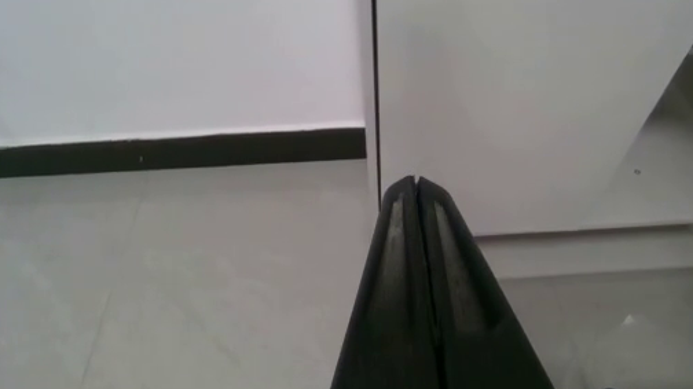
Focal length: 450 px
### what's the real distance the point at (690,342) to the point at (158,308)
720 mm

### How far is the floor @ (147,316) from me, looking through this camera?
About 627 mm from the camera.

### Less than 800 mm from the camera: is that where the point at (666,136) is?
Yes

